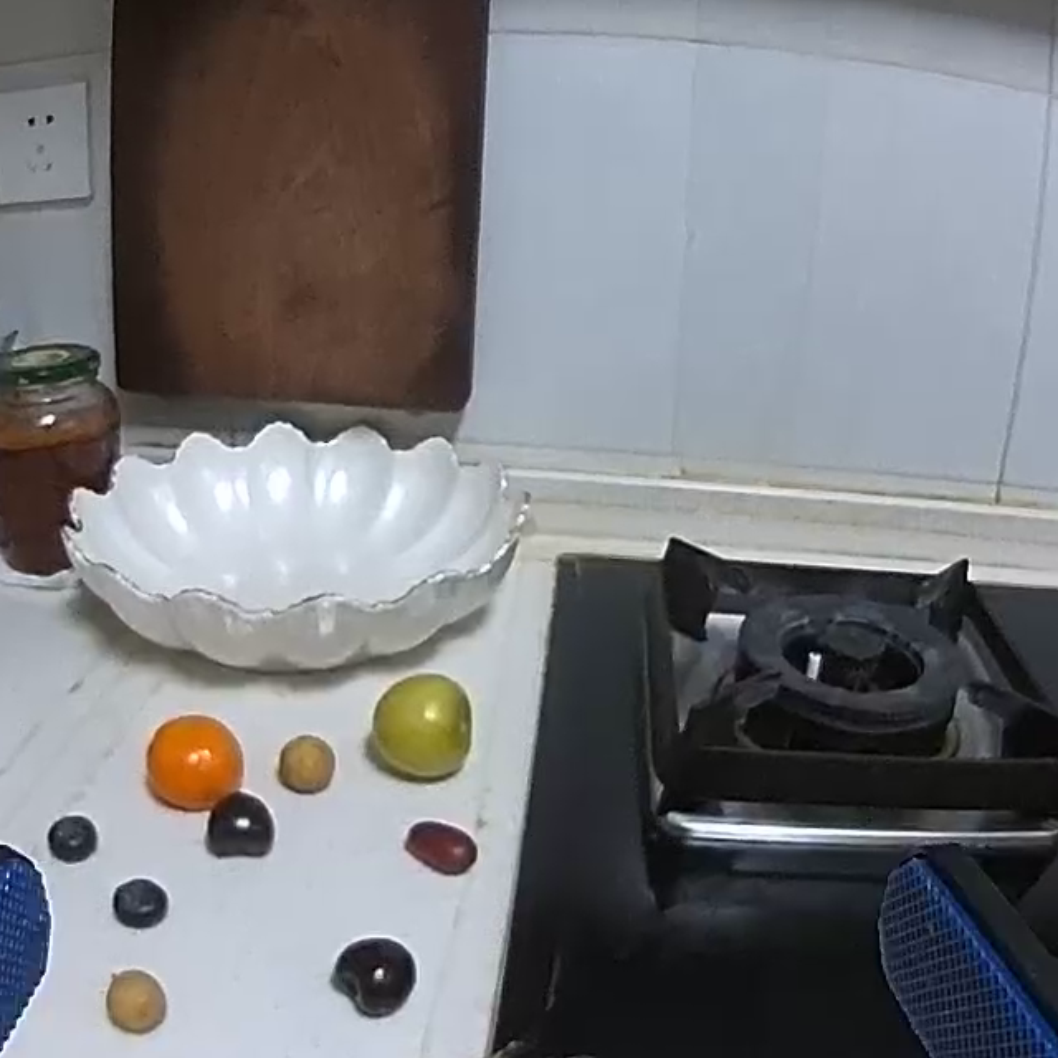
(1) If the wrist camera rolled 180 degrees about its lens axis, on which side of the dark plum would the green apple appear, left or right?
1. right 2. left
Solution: 2
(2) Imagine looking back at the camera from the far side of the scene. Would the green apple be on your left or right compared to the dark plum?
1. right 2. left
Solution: 2
